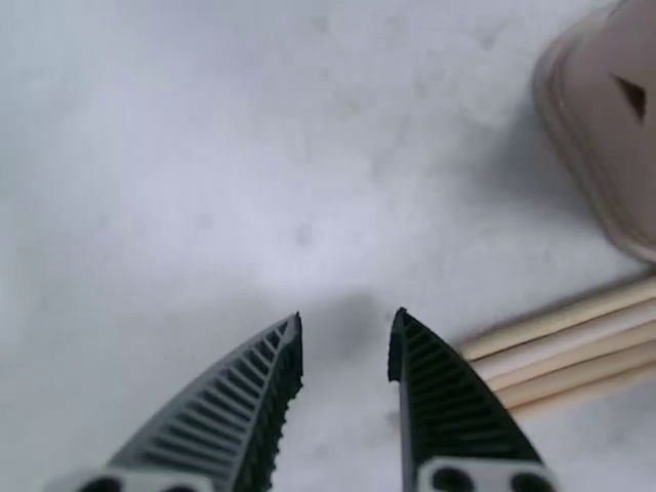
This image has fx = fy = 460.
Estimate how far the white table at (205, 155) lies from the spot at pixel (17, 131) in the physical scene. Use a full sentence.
The white table at (205, 155) lies at a distance from the spot at pixel (17, 131) of about 54 millimeters.

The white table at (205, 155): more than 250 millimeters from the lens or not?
No.

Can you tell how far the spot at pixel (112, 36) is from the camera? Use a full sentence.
The camera is separated from the spot at pixel (112, 36) by 131 millimeters.

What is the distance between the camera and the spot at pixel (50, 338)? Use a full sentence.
Relative to the camera, the spot at pixel (50, 338) sits at a depth of 134 millimeters.

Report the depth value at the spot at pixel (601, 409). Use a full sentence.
From where the picture was taken, the spot at pixel (601, 409) is about 131 millimeters away.

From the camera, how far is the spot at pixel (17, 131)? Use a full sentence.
The camera sees the spot at pixel (17, 131) at a depth of 133 millimeters.

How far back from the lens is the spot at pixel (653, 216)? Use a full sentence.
Measured from the camera, the spot at pixel (653, 216) is 121 millimeters away.

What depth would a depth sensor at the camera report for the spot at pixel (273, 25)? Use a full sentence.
The distance between the lens and the spot at pixel (273, 25) is 130 millimeters.

